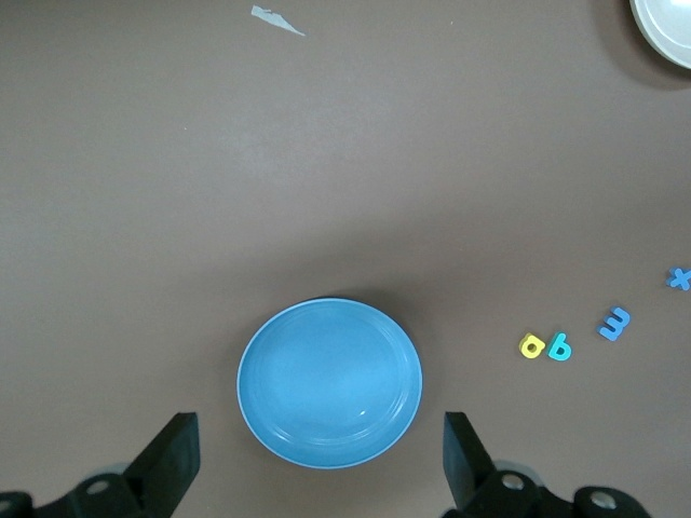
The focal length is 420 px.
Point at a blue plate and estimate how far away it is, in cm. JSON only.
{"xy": [329, 375], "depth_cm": 46.5}
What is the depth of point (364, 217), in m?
0.440
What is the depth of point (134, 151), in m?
0.412
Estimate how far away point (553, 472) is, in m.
0.515
